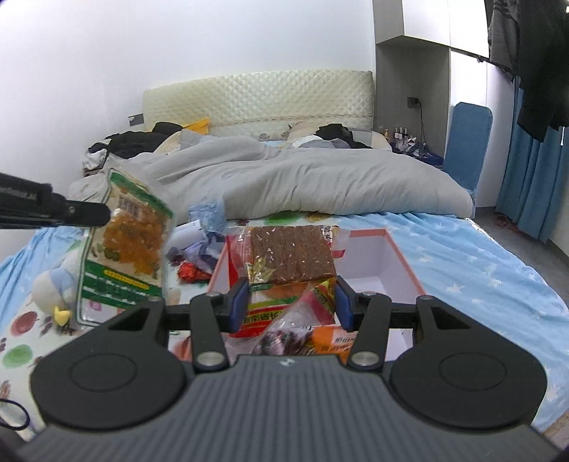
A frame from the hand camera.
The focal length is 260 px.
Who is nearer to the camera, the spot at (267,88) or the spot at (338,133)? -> the spot at (338,133)
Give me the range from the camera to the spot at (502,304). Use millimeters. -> approx. 391 millimetres
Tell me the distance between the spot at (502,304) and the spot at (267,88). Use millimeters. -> approx. 1869 millimetres
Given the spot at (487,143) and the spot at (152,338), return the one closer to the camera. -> the spot at (152,338)
